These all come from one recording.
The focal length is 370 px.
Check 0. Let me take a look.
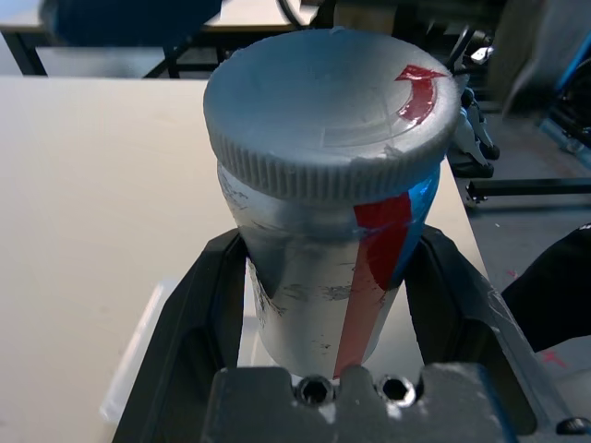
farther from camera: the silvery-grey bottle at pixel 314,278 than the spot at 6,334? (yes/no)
no
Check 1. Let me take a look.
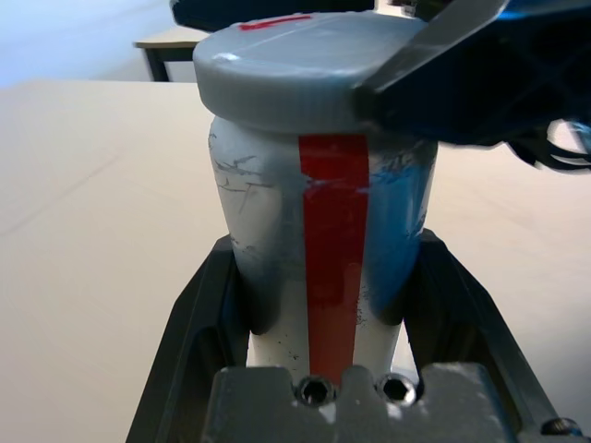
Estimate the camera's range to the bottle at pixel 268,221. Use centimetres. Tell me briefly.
Looks like 7.8cm.
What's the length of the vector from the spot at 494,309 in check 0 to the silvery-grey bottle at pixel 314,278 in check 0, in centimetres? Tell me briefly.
4.3cm or so.
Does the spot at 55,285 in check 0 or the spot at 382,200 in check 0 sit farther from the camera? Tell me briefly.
The spot at 55,285 in check 0 is the farther one.
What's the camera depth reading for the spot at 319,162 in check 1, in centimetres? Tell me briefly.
The camera is 6.8cm from the spot at 319,162 in check 1.
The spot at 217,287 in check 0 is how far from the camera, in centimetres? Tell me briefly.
Roughly 9.6cm.
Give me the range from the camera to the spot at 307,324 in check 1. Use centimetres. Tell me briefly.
Depth: 9.3cm.
